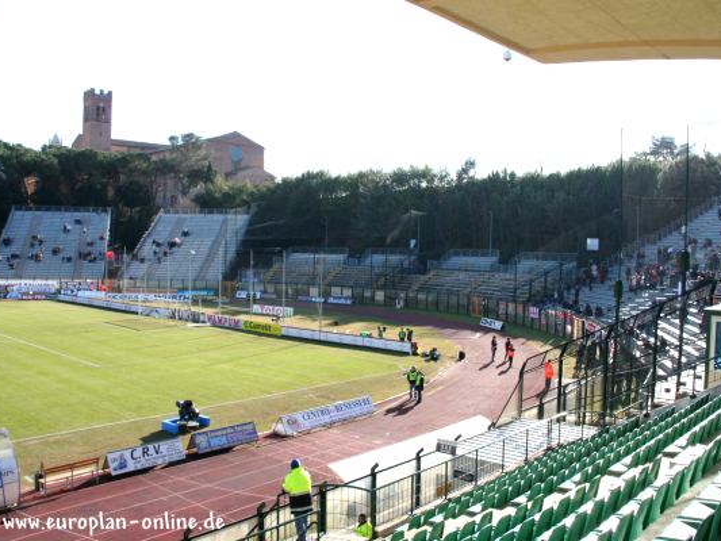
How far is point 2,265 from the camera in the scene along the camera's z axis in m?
79.6

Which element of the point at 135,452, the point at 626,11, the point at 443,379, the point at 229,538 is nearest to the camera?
the point at 626,11

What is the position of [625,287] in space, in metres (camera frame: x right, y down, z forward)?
(13.09, 0.84, 34.45)

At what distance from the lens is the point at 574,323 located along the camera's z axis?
129 ft

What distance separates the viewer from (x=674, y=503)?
7.46m

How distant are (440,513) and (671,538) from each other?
613 cm

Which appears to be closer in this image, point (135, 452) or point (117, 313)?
point (135, 452)

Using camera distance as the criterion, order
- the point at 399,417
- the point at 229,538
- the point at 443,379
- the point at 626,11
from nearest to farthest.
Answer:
1. the point at 626,11
2. the point at 229,538
3. the point at 399,417
4. the point at 443,379

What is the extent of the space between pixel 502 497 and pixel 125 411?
17.7 m

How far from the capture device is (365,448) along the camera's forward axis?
2141 cm

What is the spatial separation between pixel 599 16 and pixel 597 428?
1193 cm

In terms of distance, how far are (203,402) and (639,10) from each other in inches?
865

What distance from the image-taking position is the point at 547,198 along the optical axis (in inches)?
2678

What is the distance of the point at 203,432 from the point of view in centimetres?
2087

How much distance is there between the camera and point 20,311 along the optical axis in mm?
56177

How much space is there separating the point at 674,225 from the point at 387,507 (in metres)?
17.7

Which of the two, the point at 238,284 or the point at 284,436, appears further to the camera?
the point at 238,284

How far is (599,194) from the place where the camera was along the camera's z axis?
63.5m

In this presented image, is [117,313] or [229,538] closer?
[229,538]

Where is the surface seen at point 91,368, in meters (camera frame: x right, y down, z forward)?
(-12.44, 4.54, 32.49)

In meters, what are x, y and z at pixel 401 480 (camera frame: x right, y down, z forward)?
(0.77, 4.00, 13.30)

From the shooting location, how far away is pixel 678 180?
2658cm

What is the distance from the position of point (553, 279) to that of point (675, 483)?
49575 mm
